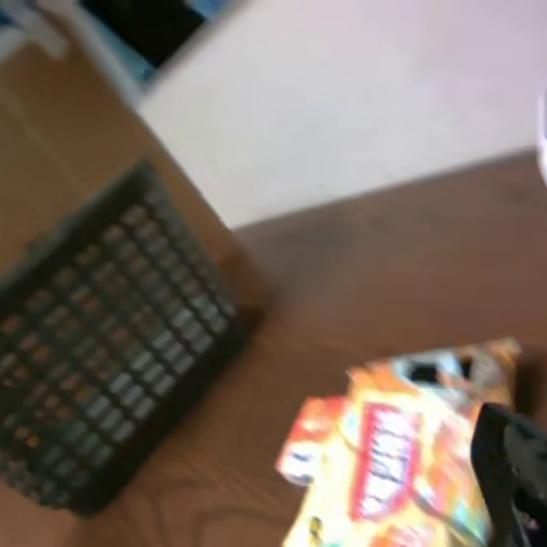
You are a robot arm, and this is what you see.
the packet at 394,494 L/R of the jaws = right
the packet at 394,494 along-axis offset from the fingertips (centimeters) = 15.8
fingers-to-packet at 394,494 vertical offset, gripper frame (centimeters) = 19.2 down
